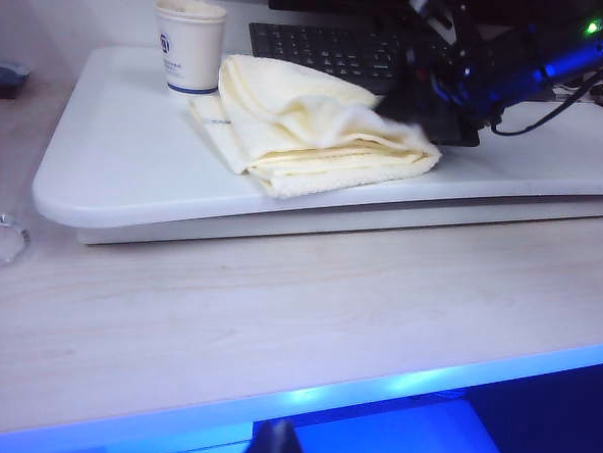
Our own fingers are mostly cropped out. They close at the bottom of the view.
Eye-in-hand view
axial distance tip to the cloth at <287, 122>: 31 cm
